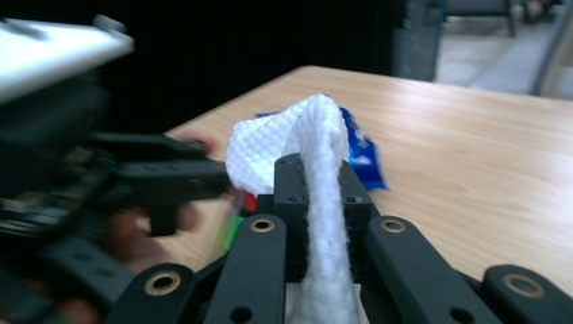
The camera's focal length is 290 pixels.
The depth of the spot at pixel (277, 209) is 79 millimeters.
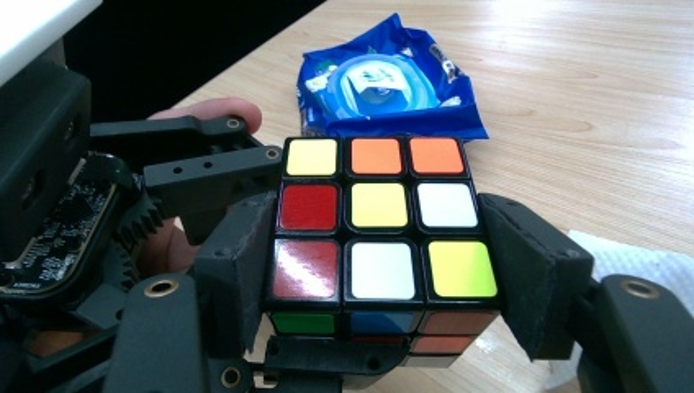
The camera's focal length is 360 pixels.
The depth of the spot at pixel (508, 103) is 297 millimeters.
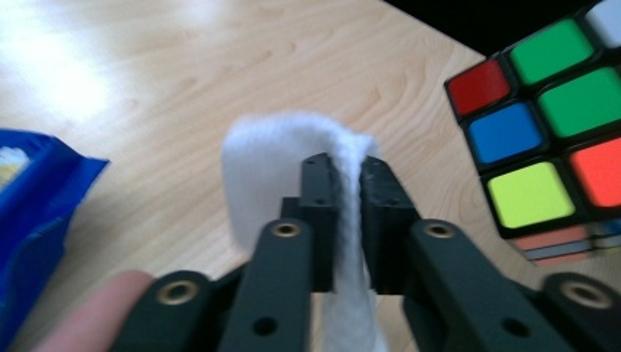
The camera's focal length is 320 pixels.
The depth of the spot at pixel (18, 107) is 203 millimeters.
